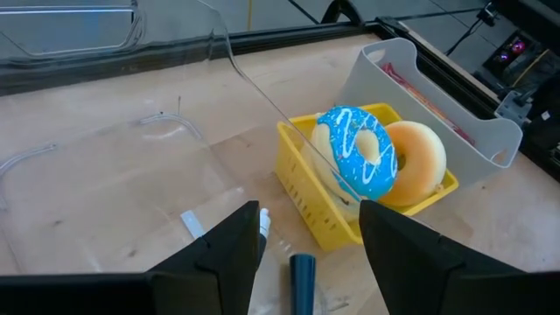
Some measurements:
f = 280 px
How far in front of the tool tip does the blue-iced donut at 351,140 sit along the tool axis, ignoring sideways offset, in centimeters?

The blue-iced donut at 351,140: 11.4 centimeters.

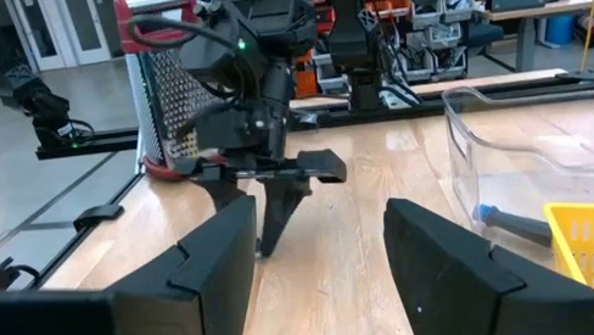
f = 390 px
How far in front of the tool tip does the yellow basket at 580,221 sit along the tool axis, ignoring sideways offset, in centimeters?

The yellow basket at 580,221: 14.6 centimeters.

